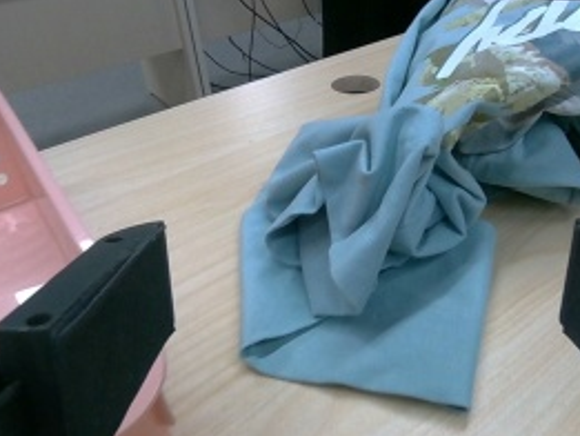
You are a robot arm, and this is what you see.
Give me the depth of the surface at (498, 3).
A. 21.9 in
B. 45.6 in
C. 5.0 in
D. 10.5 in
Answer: D
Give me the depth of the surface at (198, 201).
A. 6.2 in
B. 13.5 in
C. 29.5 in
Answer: B
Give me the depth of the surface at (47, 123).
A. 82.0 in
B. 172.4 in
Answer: A
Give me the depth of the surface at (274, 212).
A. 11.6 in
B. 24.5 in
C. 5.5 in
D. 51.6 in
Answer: A
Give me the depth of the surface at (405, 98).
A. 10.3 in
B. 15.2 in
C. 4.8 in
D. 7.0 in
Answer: A
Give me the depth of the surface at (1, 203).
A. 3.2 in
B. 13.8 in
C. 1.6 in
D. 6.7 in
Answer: B
